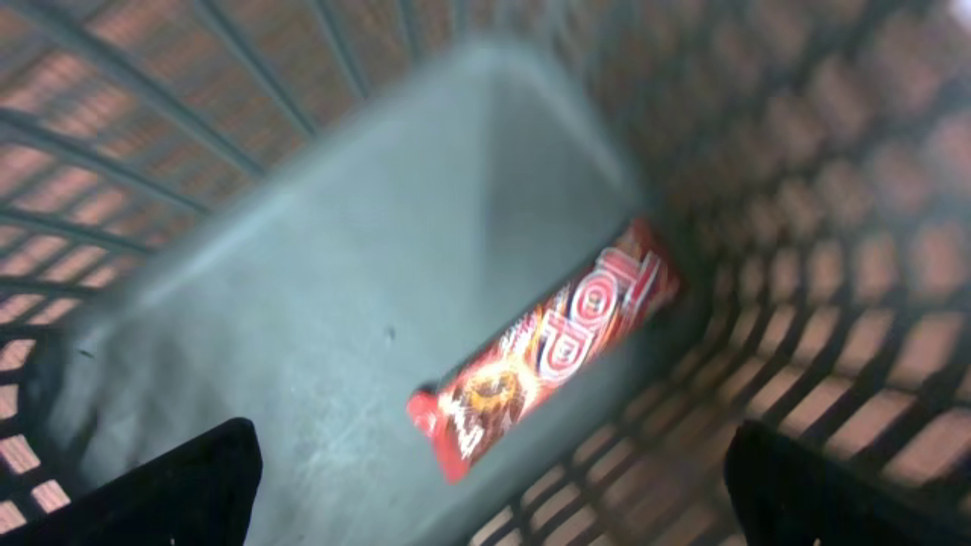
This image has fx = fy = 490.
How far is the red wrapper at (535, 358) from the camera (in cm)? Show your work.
Physical size: about 17.3 cm
Endpoints: (431, 441), (665, 255)
Size in pixels = sqrt((665 - 431)^2 + (441 - 255)^2) = 299 px
Distance from the camera = focal length * physical size / size in pixels = 490 * 17.3 / 299 = 28.4 cm
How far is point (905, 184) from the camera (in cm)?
17.1
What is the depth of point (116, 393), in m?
0.275
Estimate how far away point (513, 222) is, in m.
0.296
